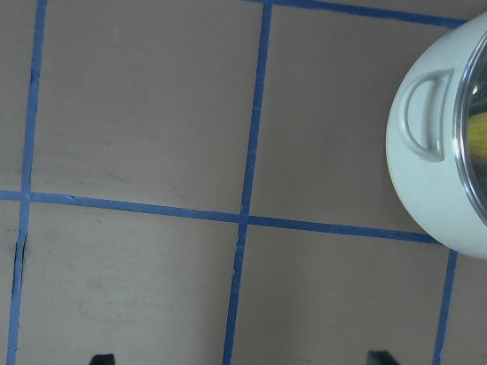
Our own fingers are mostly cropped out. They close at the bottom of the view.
- Move the end effector until it points at the lid — how far in each direction, sideways and vertical? In millimeters, please. Roughly is fine.
- 194 millimetres right / 67 millimetres up
- How far forward along the gripper's pointing direction does the lid sit relative to the gripper's fingertips? In millimeters, please. Roughly is fine.
- 163 millimetres
